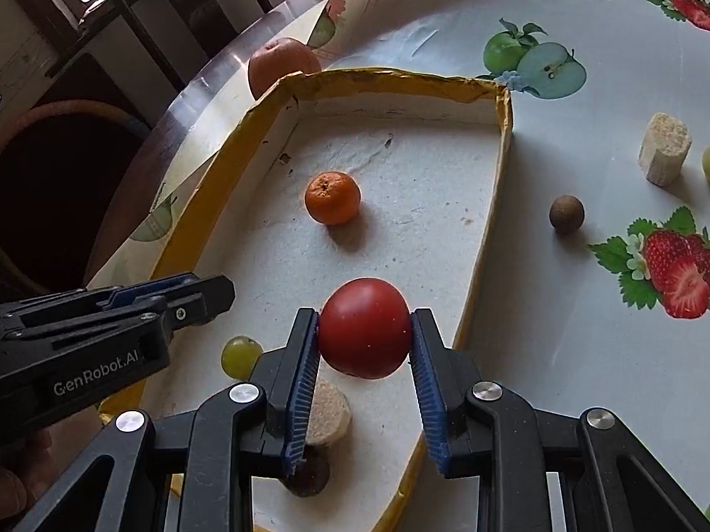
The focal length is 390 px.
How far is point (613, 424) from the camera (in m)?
0.061
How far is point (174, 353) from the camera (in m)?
0.238
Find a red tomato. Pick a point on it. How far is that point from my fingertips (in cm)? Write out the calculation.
Where the fingertips would meet: at (365, 326), depth ≈ 12.9 cm
Red tomato: at (365, 336), depth ≈ 10.6 cm
Ahead = object depth - fingertip depth = 10.6 - 12.9 = -2.3 cm
Right of the fingertips ≈ 0.0 cm
Down from the fingertips ≈ -0.4 cm
Straight-line distance = √(ahead² + right² + down²) = √((-2.3)² + 0.0² + (-0.4)²) = 2.3 cm
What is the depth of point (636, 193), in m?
0.199
